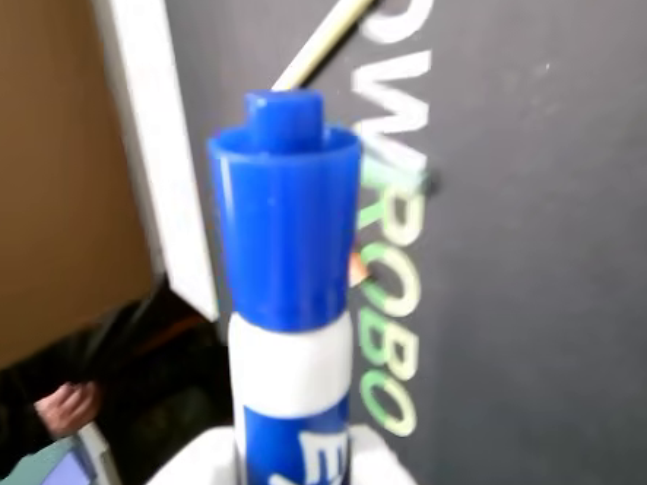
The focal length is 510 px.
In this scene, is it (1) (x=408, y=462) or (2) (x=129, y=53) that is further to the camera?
(2) (x=129, y=53)

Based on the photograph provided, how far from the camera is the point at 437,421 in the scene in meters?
0.270

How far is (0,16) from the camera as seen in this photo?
0.405 metres

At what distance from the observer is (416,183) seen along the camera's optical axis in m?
0.215

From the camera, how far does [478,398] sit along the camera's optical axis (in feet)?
0.791

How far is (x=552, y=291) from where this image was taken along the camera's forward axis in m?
0.192

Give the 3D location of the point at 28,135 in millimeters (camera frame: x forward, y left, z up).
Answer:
(451, 268, 98)

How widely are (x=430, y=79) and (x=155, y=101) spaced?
0.828ft

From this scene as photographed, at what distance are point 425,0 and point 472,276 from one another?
11.2 cm

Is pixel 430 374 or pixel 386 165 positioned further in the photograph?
pixel 430 374

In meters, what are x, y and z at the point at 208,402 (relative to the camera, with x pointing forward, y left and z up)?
(2.283, 0.511, -0.707)

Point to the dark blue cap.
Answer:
[286, 222]

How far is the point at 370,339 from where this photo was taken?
0.288 m

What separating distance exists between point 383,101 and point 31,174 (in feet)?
1.268

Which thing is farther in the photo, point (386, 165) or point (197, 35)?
point (197, 35)

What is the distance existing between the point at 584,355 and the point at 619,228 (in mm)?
53

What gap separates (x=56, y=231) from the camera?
498 millimetres

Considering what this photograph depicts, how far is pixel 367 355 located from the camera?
0.968ft
